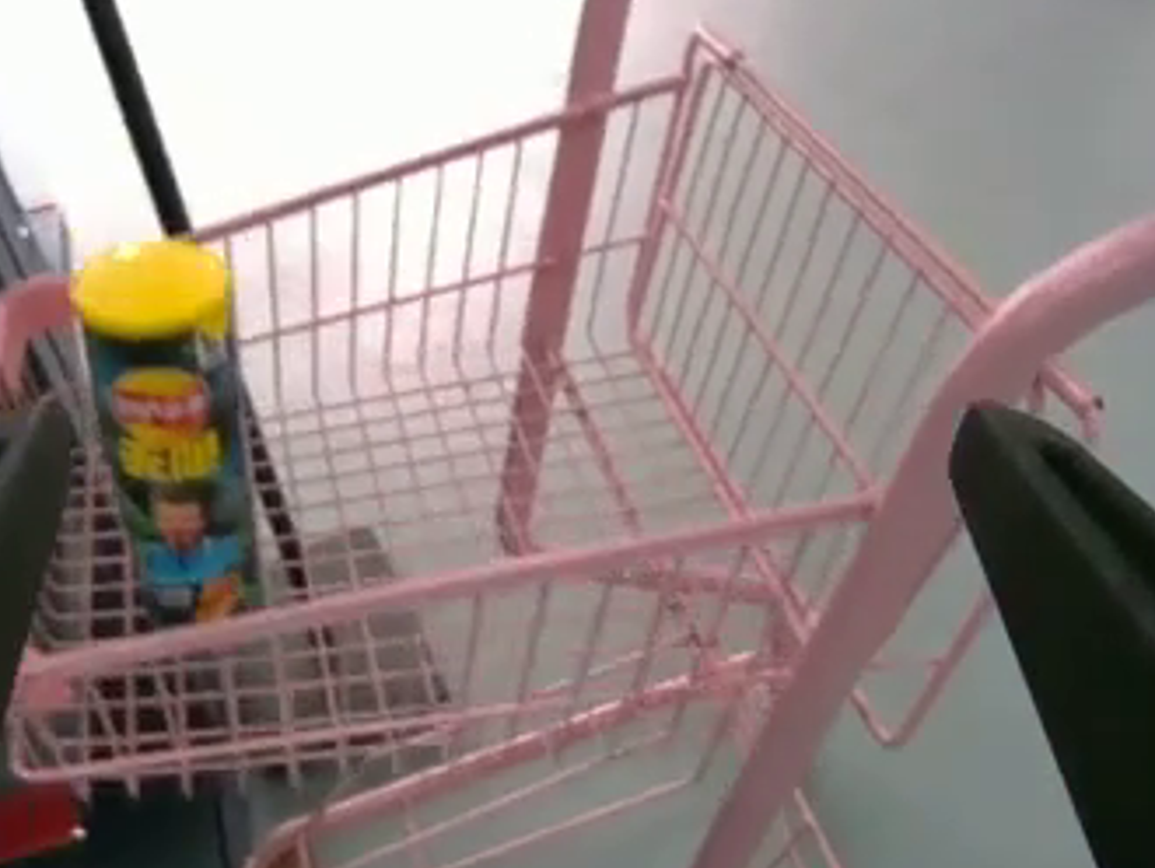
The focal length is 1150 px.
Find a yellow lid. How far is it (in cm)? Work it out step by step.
Location: (152, 288)
Endpoints: (71, 292), (229, 292)
Span in pixels = 229 − 71 = 158 px
Physical span ≈ 6.8 cm
Distance = focal length × physical span ÷ span in pixels = 1150 × 6.8 ÷ 158 = 49.5 cm
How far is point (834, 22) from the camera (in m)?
2.397
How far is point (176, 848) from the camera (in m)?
1.064
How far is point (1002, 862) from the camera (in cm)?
110.4
